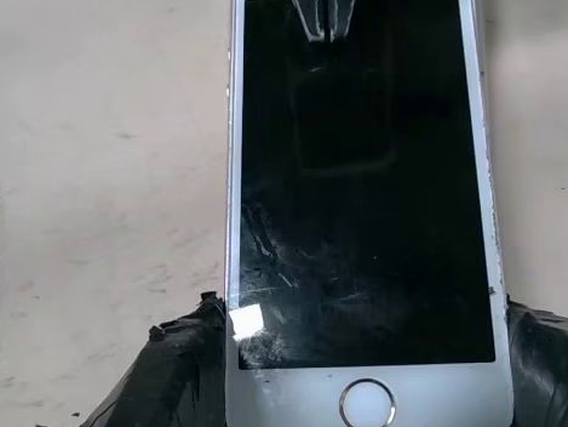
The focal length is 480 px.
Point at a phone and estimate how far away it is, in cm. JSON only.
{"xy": [367, 297], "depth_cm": 9.5}
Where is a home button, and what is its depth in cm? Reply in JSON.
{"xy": [367, 406], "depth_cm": 9.0}
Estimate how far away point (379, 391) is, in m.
0.090
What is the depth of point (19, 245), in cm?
12.1
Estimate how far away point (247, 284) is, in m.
0.099
